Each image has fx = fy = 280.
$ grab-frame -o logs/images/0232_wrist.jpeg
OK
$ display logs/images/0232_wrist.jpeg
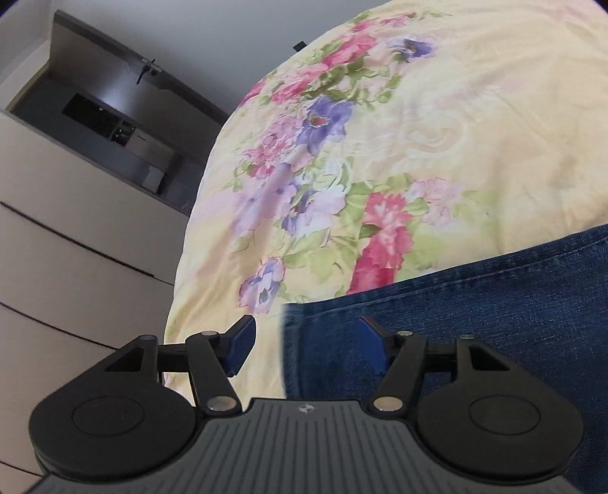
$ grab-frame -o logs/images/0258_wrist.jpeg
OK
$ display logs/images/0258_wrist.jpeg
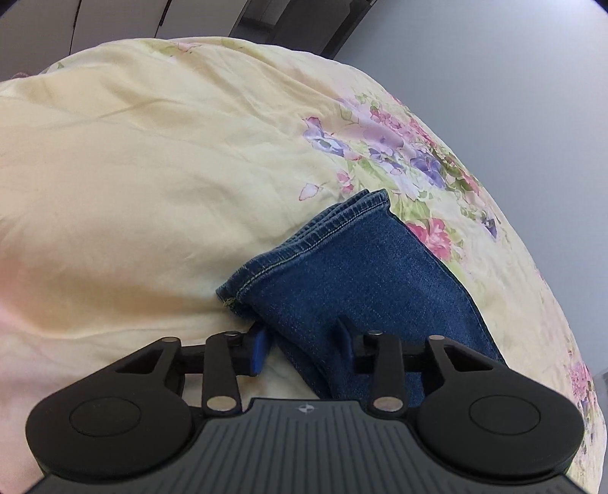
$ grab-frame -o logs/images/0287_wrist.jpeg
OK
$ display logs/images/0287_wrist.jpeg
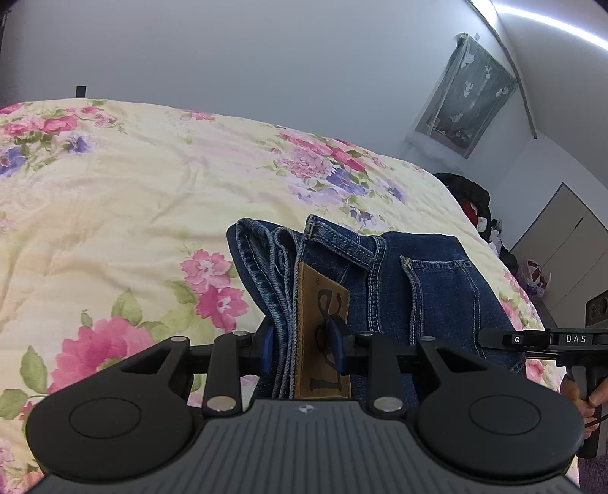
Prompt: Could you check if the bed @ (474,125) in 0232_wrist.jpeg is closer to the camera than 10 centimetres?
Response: No.

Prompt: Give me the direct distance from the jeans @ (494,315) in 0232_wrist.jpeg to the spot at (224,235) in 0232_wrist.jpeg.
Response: Around 35.0 centimetres.

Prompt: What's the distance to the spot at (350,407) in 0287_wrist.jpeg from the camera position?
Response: Around 5.9 centimetres.

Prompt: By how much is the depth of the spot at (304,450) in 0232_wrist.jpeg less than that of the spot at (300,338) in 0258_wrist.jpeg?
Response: 8.1 centimetres.

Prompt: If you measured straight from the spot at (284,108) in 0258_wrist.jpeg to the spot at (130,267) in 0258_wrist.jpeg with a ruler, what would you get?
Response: Around 23.1 centimetres.

